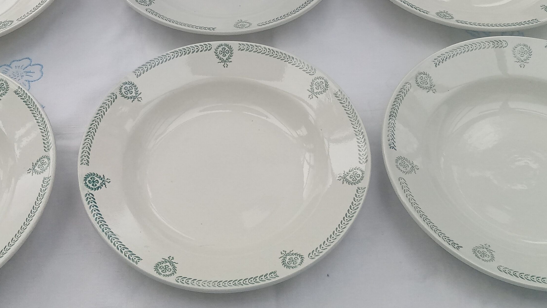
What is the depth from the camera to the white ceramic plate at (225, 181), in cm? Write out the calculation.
Opposite edges: (78, 165), (370, 165)
Real size across the line of sight ≈ 23.5 cm
Size in pixels = 370 − 78 = 292 px
Focal length ≈ 830 px
Depth = focal length × real size / size in pixels = 830 × 23.5 / 292 = 66.8 cm
